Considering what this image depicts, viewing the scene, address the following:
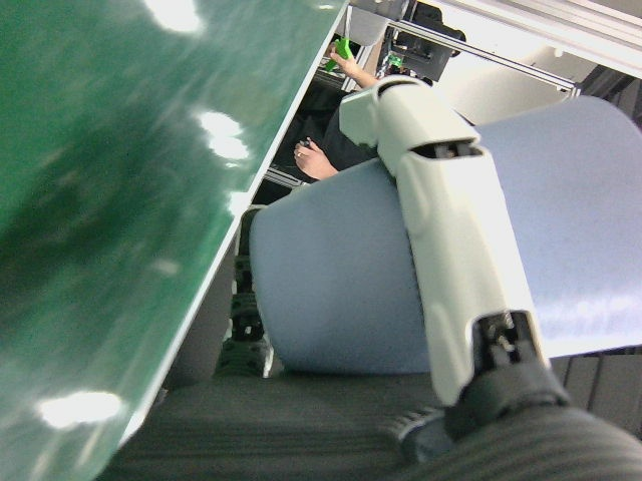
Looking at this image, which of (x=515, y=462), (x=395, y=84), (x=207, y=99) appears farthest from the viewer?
(x=207, y=99)

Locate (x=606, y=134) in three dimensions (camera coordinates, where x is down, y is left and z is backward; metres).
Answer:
(-0.026, -0.066, -0.108)

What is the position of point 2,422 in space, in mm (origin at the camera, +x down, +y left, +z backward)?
(65, 116, -167)

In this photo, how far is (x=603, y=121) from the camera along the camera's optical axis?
110 mm

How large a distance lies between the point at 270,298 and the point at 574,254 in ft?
0.23

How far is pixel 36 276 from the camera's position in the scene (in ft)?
0.59

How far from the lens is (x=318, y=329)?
0.11 m

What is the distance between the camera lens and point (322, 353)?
10.8 cm

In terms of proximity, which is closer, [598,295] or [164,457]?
[164,457]

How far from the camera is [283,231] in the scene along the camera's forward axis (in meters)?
0.12

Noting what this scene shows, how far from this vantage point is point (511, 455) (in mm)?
62

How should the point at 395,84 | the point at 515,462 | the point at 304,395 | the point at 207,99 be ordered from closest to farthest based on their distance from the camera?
the point at 515,462 → the point at 304,395 → the point at 395,84 → the point at 207,99

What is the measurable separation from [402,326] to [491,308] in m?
0.03

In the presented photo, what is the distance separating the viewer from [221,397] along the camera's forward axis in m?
0.09

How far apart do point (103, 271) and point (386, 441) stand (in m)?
0.17

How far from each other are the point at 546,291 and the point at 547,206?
1.9 cm

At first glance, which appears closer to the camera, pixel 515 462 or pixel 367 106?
pixel 515 462

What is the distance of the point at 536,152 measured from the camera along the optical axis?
0.11 meters

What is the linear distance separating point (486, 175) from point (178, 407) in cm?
7.2

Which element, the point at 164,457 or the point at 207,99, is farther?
the point at 207,99

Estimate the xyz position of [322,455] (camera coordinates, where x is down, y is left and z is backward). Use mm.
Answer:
(32, 0, -70)

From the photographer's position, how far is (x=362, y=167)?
0.12 meters

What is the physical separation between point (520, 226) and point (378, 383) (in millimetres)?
46
